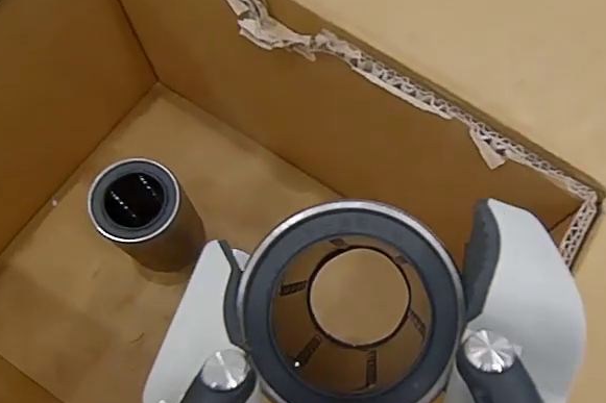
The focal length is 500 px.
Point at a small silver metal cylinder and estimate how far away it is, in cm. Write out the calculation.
Location: (139, 205)
Opposite edges: (123, 249), (175, 178)
Size in the image = sqrt((175 - 123)**2 + (249 - 178)**2) = 88 px
Physical size ~ 4.8 cm
Depth = focal length * physical size / size in the image = 500 * 4.8 / 88 = 27.3 cm
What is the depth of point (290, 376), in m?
0.101
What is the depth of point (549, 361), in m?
0.086
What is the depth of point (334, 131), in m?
0.286
